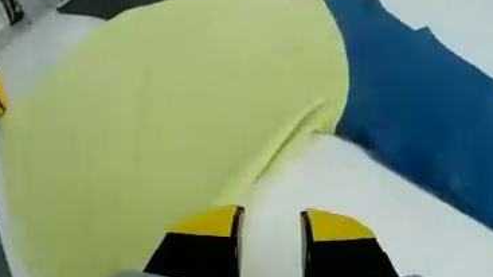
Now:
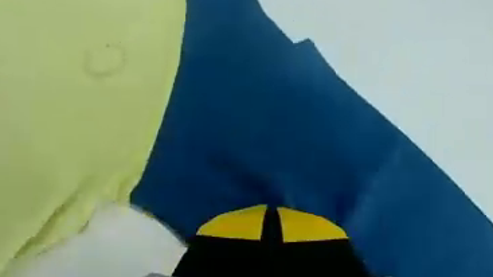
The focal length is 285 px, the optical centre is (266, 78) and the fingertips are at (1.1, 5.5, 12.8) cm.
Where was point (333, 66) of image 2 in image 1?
[444, 43]
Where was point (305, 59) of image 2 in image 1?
[427, 40]
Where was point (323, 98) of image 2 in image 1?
[451, 67]
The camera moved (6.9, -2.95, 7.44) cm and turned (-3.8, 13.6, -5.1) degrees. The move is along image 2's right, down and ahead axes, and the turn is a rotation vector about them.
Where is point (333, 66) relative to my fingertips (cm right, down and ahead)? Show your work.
Match in image 1: (444, 43)
Lens distortion: too large to triangulate
Depth by eye ≈ 18.9 cm
Right of the camera ≈ 4.6 cm
Down from the camera ≈ -0.8 cm
From the fingertips = (right, down, depth) - fingertips = (4.6, -0.8, 18.9) - (1.1, 5.5, 12.8) = (3.5, -6.3, 6.1) cm
Between the fingers? no
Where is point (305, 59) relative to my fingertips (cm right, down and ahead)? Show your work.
Match in image 1: (427, 40)
Lens distortion: too large to triangulate
Depth by eye ≈ 18.8 cm
Right of the camera = (x - centre x) * depth / focal length = (305 - 266) * 18.8 / 285 = 2.6 cm
Down from the camera = (y - centre y) * depth / focal length = (59 - 78) * 18.8 / 285 = -1.3 cm
From the fingertips = (right, down, depth) - fingertips = (2.6, -1.3, 18.8) - (1.1, 5.5, 12.8) = (1.5, -6.8, 6.0) cm
Between the fingers? no
